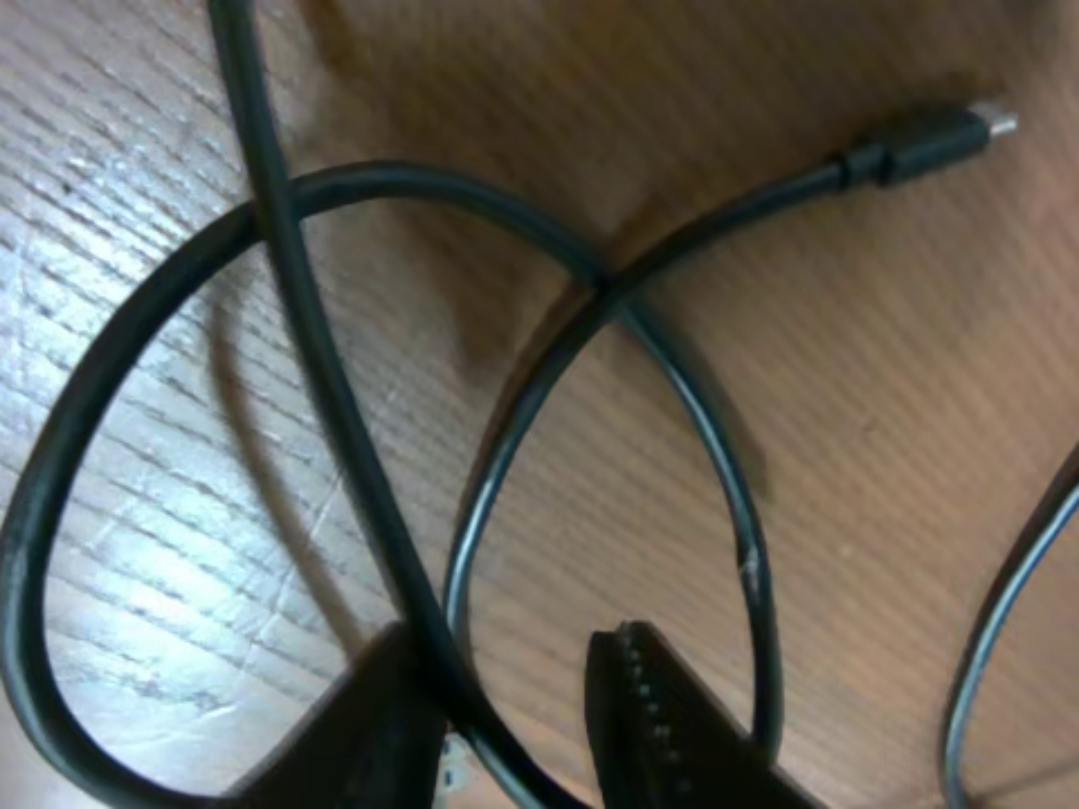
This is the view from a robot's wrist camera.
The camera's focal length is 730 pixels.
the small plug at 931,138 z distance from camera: 11 centimeters
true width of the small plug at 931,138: 1 centimeter
